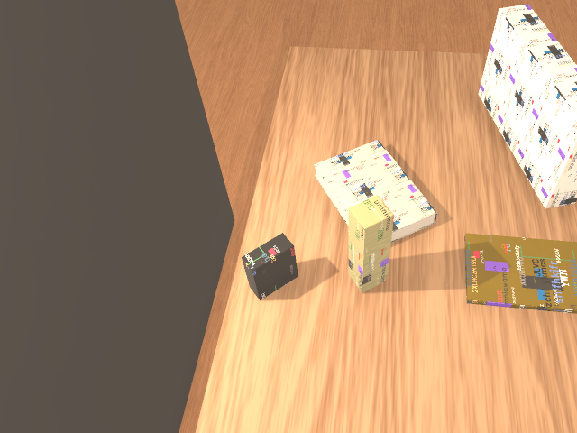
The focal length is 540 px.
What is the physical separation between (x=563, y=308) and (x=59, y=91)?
2.646 feet

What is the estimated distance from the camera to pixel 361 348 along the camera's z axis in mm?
787

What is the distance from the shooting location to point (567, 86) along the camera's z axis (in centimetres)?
80.6

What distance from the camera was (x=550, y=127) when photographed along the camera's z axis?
2.770ft

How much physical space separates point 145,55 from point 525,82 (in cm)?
71.2

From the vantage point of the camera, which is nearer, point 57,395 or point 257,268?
point 257,268

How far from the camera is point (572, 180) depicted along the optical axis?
0.856 m

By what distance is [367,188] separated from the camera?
3.055 feet

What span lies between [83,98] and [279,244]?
39.1 cm

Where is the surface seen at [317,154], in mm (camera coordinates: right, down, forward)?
(56, -117, 1030)

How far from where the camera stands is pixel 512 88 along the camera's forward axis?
94.7 centimetres

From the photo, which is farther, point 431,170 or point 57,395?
point 431,170

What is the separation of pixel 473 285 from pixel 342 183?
279mm

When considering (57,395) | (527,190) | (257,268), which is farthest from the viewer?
(527,190)

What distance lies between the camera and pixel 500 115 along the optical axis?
3.317 ft

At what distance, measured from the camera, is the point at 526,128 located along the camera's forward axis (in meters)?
0.923

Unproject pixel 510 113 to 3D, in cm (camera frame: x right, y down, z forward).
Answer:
(40.6, -18.8, 97.0)
